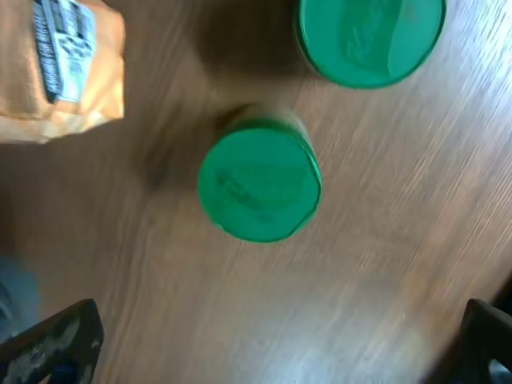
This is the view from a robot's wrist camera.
Q: Edge to edge, how wide is the jar @ (259, 184) (meters)?
A: 0.064 m
Q: Along the viewing direction, how far away is the snack bag @ (38, 64) (meters)?
A: 0.165 m
